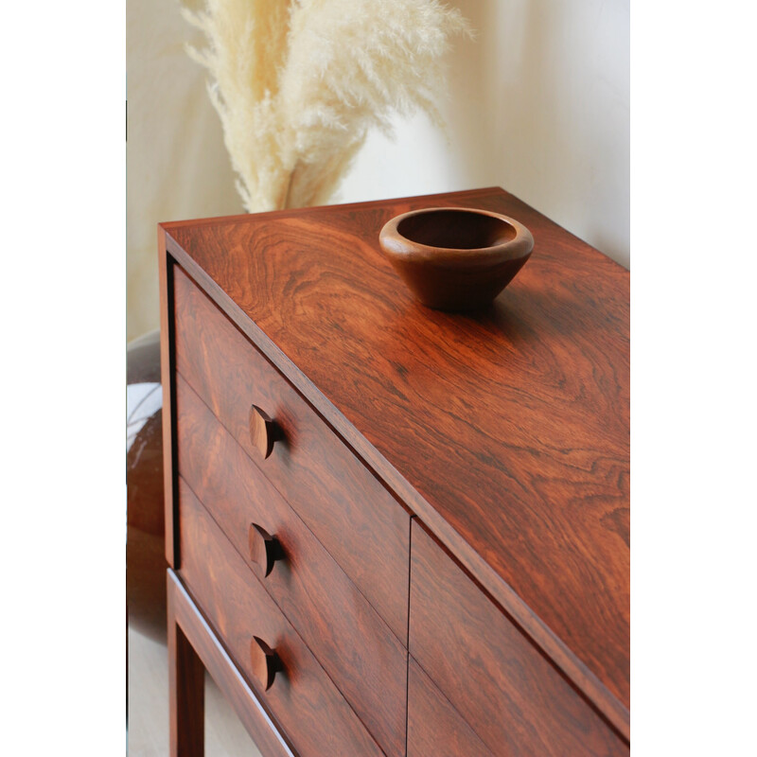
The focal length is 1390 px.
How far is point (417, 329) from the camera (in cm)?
123.6
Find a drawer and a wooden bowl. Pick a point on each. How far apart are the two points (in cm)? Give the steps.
Drawer: at (296, 454), depth ≈ 121.7 cm
Wooden bowl: at (456, 255), depth ≈ 120.0 cm
Gap across the image ≈ 22.3 cm
Depth gap = 121.7 − 120.0 = 1.7 cm
Total distance = √(gap across the image² + depth gap²) = √(22.3² + 1.7²) = 22.4 cm
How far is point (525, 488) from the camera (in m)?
1.01
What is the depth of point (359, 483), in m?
1.12
